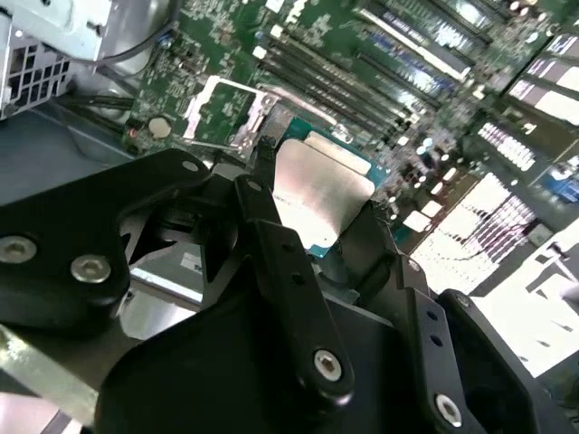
Quick check: how far is the point at [534, 357] from the point at [224, 269]? Measure in cm. Tell me briefly.
roughly 62.6cm
depth of the point at [156, 118]
Measure in cm. Tell me briefly.
I'd say 33.2cm.
So how far away from us is the point at [224, 269] in this picture? Measure in cm. Tell me briefly.
9.6cm from the camera.
the depth at the point at [534, 357]? Measure in cm. Tell me briefly.
It's about 54.0cm away.
Tell me the distance from the camera to the point at [119, 66]. Measure in cm. Tell me briefly.
The depth is 32.6cm.
For the point at [198, 335] and the point at [327, 111], which is farther from the camera? Tell me briefly.
The point at [327, 111].
